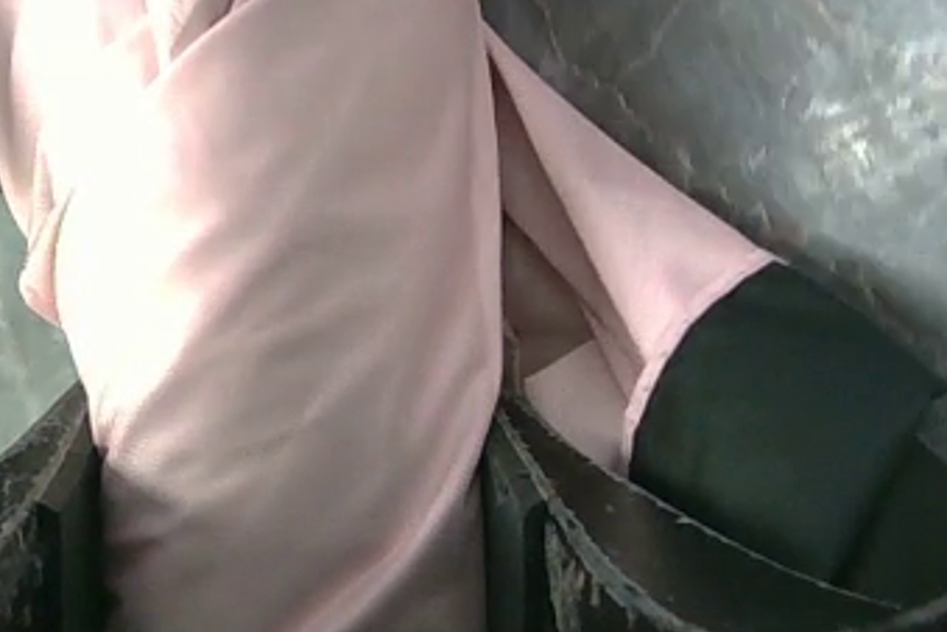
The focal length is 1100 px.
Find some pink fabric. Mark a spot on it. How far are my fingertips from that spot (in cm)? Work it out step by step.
Where the fingertips would meet: at (295, 388), depth: about 14.9 cm
Pink fabric: at (275, 155), depth: about 10.0 cm
Ahead = object depth - fingertip depth = 10.0 - 14.9 = -4.9 cm
Right of the fingertips: about -0.1 cm
Down from the fingertips: about -2.7 cm
Total distance = sqrt(ahead^2 + right^2 + down^2) = sqrt((-4.9)^2 + (-0.1)^2 + (-2.7)^2) = 5.6 cm
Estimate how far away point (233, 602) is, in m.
0.103
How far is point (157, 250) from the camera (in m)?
0.102
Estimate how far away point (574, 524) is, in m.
0.089
